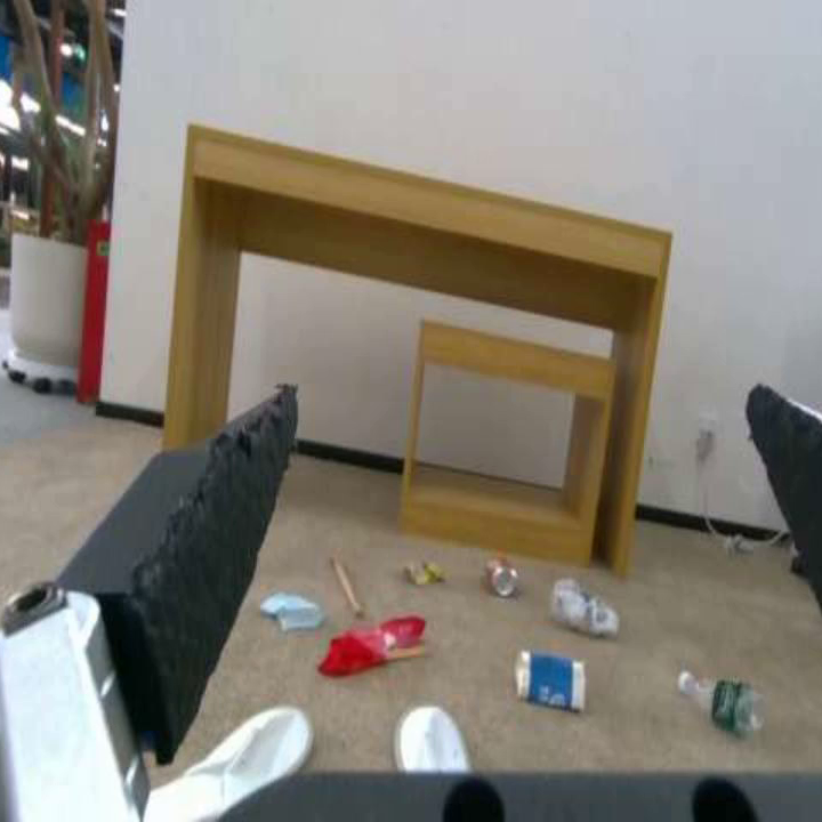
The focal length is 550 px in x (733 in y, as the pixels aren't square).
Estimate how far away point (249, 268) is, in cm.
207.5
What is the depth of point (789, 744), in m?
0.999
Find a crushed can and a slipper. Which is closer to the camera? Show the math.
Crushed can: pixel (549, 681), depth ≈ 96.8 cm
Slipper: pixel (428, 734), depth ≈ 78.5 cm
Depths: 78.5 < 96.8
Closer to the camera: slipper
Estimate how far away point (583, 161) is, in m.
2.085
